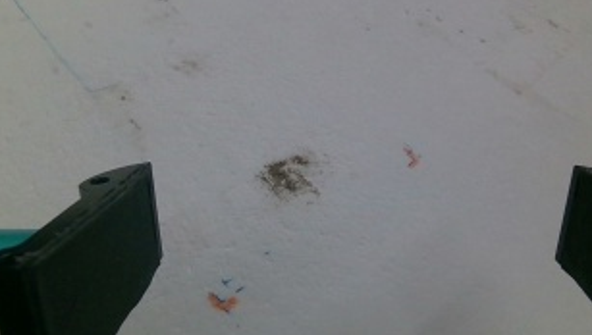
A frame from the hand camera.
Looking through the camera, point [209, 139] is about 0.167 meters away.
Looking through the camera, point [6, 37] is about 0.183 meters away.
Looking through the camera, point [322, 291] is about 0.136 meters away.
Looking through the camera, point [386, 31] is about 0.237 meters away.
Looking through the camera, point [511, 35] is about 0.260 meters away.
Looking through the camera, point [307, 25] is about 0.227 meters away.
